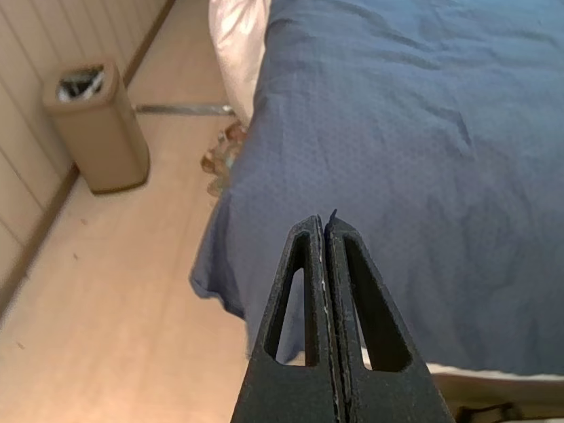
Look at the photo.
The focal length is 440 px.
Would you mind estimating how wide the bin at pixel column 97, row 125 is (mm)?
approx. 206 mm
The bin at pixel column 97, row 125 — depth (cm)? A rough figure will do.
approx. 118 cm
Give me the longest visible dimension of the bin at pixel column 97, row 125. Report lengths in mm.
approx. 359 mm
